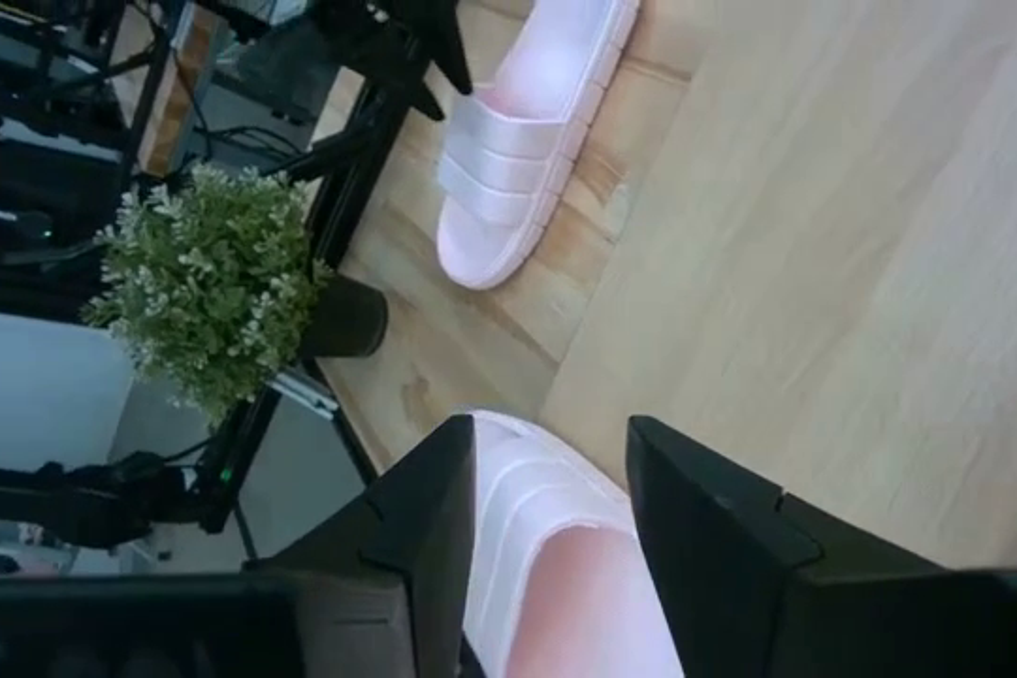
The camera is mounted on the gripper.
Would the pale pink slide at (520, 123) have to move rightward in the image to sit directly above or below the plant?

no

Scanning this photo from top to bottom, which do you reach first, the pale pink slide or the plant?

the pale pink slide

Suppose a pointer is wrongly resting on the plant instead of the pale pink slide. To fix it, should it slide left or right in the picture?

right

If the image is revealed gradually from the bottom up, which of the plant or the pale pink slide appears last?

the pale pink slide

